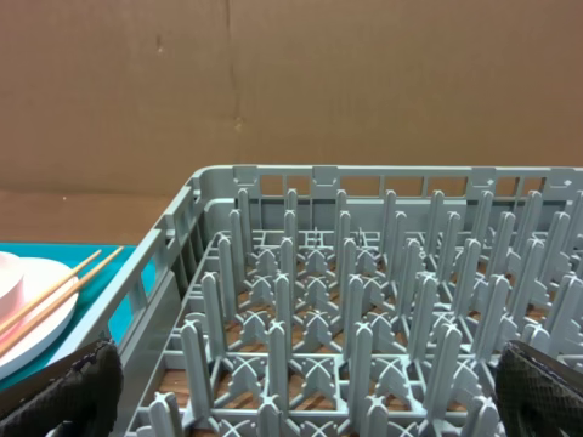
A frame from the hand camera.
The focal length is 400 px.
### Which side should the round pale pink plate at 45,271 be moved toward, right or left in this photo, to come in line with the gripper?
right

### Is 20 inches forward too short, in the sense that the gripper's fingertips would stop short of the round pale pink plate at 45,271? (yes/no)
no

